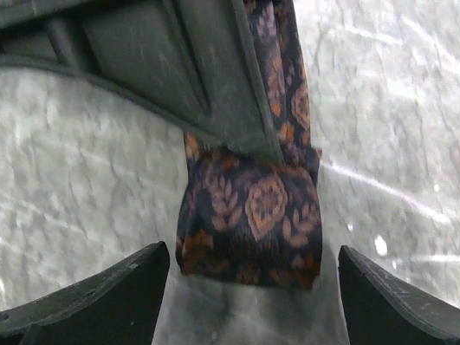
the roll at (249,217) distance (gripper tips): 1.9 cm
